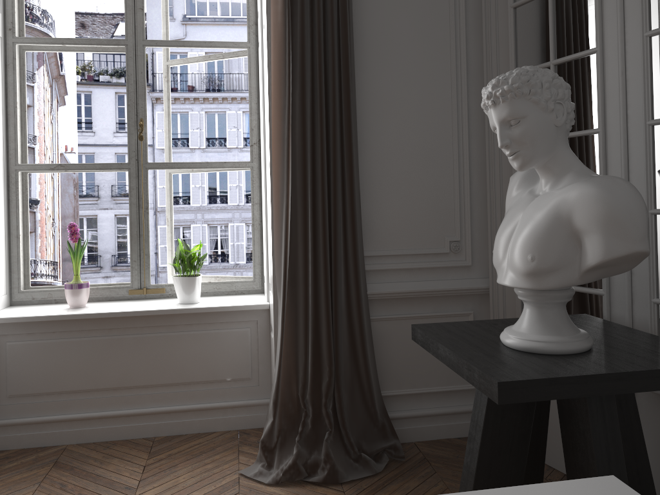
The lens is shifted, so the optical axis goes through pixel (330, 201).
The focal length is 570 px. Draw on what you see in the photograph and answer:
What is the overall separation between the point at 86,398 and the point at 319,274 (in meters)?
1.45

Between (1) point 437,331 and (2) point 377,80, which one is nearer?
(1) point 437,331

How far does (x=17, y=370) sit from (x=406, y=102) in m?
2.46

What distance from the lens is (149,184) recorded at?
20.2 ft

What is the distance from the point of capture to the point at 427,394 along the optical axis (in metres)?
2.97

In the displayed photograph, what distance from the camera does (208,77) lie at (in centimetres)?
629

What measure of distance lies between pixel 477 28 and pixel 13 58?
262 centimetres

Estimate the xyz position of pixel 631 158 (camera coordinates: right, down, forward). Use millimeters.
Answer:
(1172, -167, 2211)

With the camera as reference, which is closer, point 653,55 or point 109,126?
point 653,55

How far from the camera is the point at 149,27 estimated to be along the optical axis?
6.18 meters

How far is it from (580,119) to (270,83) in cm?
145

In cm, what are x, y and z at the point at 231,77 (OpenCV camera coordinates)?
(-110, -137, 631)

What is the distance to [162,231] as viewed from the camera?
6.18 metres

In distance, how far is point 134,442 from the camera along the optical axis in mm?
3005

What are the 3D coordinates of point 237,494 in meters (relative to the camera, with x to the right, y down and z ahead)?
(-0.40, 1.25, 2.44)

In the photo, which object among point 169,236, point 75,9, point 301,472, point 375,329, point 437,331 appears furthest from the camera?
point 75,9

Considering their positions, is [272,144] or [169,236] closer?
[272,144]

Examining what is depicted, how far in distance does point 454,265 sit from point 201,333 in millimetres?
1421

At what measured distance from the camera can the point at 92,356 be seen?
9.95ft

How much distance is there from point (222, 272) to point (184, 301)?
3.13 m

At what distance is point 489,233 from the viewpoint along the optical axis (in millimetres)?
2922

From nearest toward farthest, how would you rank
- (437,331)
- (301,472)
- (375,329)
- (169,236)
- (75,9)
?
(437,331)
(301,472)
(375,329)
(169,236)
(75,9)

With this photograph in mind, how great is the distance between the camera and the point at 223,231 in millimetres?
6289
